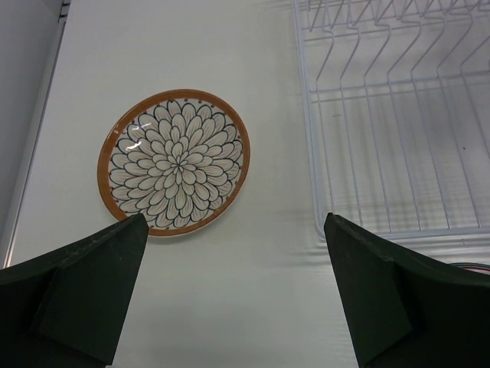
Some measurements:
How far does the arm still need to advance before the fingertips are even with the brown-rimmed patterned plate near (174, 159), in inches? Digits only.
8.3
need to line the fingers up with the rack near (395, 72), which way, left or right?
right
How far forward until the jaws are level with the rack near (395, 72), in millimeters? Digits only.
301
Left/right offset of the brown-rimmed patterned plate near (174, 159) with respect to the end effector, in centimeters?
9.3 left
